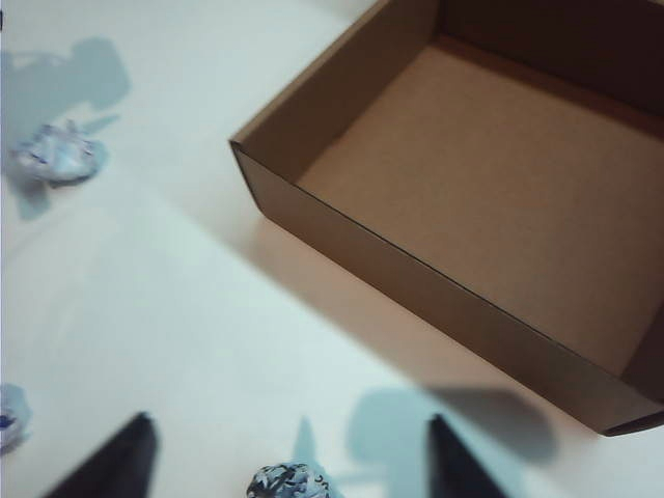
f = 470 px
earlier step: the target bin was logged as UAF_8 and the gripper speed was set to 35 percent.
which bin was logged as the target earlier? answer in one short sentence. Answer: the target bin was UAF_8.
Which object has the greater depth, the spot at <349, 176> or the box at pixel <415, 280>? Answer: spot at <349, 176>
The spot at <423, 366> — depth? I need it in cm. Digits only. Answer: 22.1
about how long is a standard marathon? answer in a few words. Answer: about 42 kilometers
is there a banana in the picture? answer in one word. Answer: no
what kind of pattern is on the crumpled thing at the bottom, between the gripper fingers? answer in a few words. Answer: dark and light mottled pattern
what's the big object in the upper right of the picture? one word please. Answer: box
